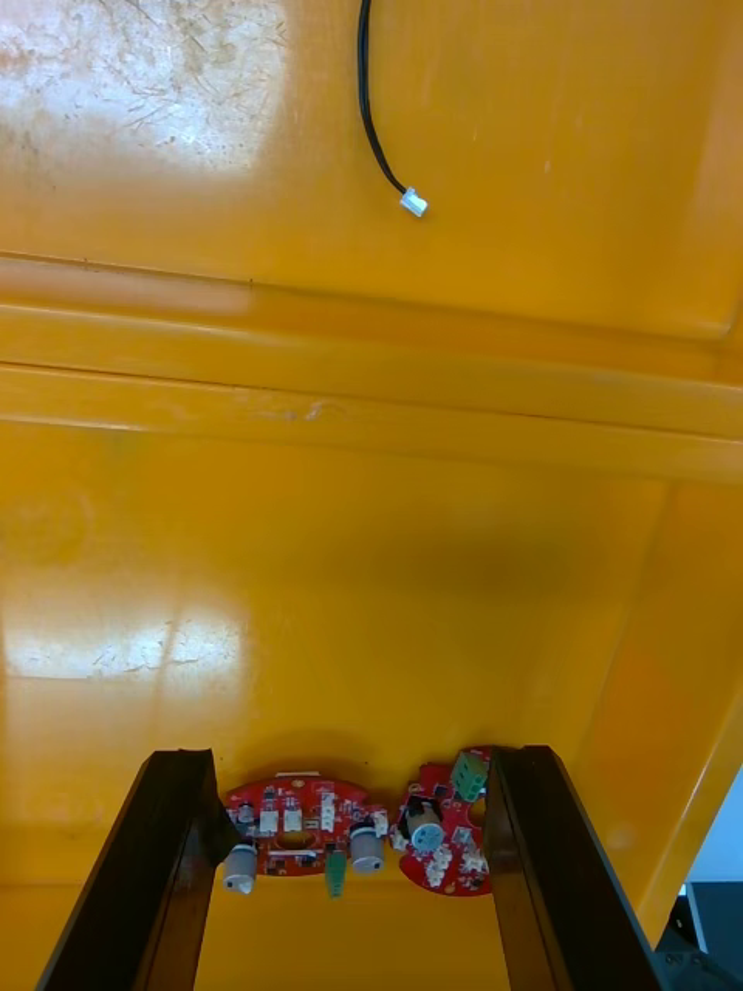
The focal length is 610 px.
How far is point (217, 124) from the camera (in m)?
0.189
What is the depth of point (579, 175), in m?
0.204
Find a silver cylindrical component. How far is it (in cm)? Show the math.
Location: (240, 869)
Edge pixels: (223, 869), (256, 869)
Apparent span = 256 - 223 = 33 px
True span: about 1.6 cm
Distance from the camera = focal length * true span / apparent span = 610 * 1.6 / 33 = 29.6 cm
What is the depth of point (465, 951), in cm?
31.0
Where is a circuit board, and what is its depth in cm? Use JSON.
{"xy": [287, 824], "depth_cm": 27.8}
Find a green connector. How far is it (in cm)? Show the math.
Location: (468, 776)
Edge pixels: (461, 797), (477, 755)
Apparent span = sqrt((477 - 461)^2 + (797 - 755)^2) = 45 px
True span: about 2.1 cm
Distance from the camera = focal length * true span / apparent span = 610 * 2.1 / 45 = 28.5 cm
